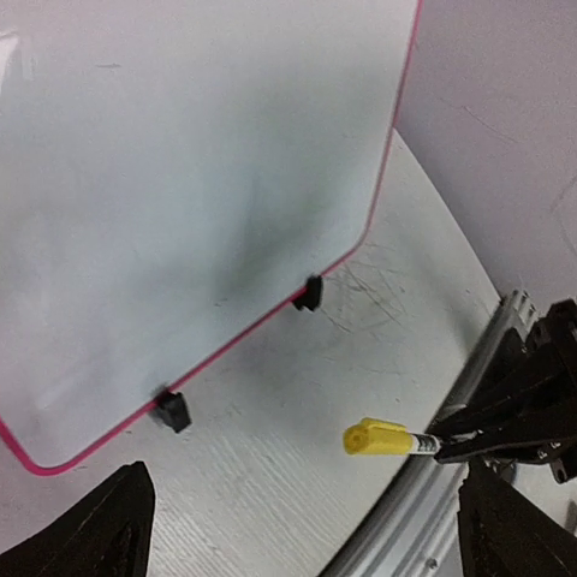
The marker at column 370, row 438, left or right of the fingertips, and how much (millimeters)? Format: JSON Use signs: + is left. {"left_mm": -23}
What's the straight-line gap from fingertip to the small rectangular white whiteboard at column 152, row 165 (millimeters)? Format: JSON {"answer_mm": 132}
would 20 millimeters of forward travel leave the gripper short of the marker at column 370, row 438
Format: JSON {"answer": true}
